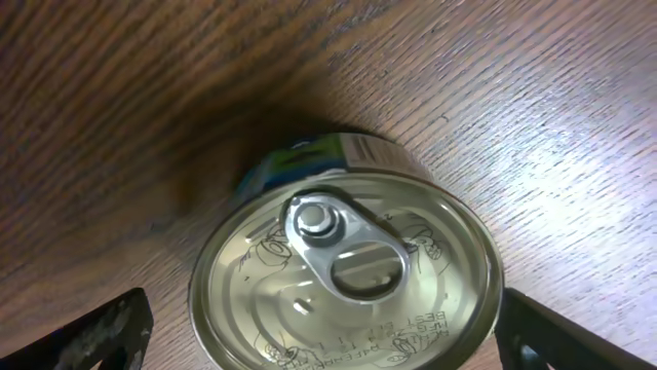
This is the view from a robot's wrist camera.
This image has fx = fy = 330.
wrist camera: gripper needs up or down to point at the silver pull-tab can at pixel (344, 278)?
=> up
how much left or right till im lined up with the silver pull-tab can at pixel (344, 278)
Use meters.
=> right 0.005
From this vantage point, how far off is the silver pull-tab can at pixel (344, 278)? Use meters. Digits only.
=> 0.080
